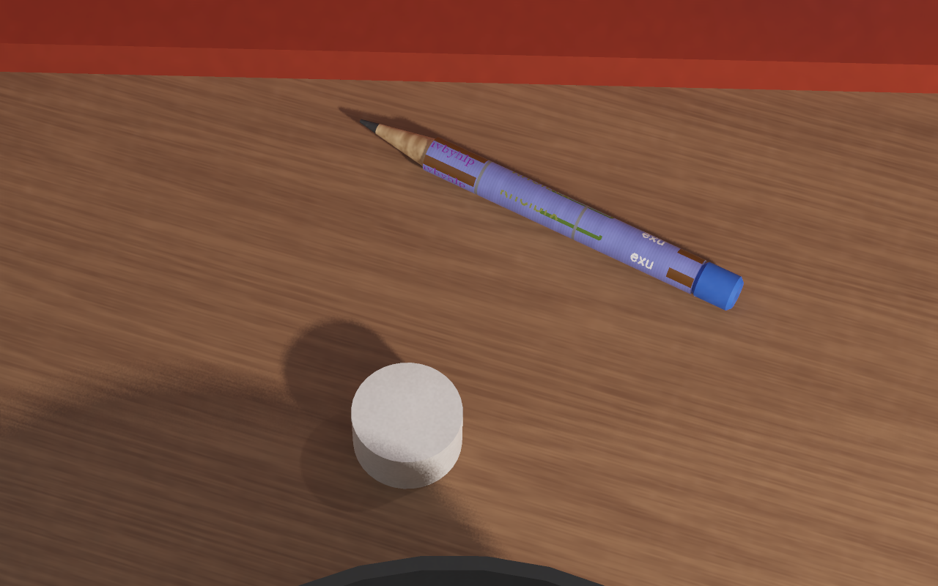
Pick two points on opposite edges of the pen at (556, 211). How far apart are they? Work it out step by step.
True size ≈ 10.3 cm
Edge pixels: (359, 121), (738, 295)
Apparent size = √((738 - 359)² + (295 - 121)²) = 417 px
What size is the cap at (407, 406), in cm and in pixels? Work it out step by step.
True size ≈ 2.8 cm
Edge pixels: (407, 362), (407, 488)
Apparent size = 488 - 362 = 126 px
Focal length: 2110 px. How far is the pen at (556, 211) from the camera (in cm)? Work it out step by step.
Distance = focal length · true size / apparent size = 2110 · 10.3 / 417 = 52.1 cm
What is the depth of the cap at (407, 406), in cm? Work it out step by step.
Distance = focal length · true size / apparent size = 2110 · 2.8 / 126 = 46.9 cm
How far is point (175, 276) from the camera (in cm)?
50.0
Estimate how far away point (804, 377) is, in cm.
48.8
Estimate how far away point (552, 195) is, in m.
0.502
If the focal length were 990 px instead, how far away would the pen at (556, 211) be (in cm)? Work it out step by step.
Distance = focal length · true size / apparent size = 990 · 10.3 / 417 = 24.5 cm
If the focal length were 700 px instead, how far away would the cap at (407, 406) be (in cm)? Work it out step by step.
Distance = focal length · true size / apparent size = 700 · 2.8 / 126 = 15.6 cm
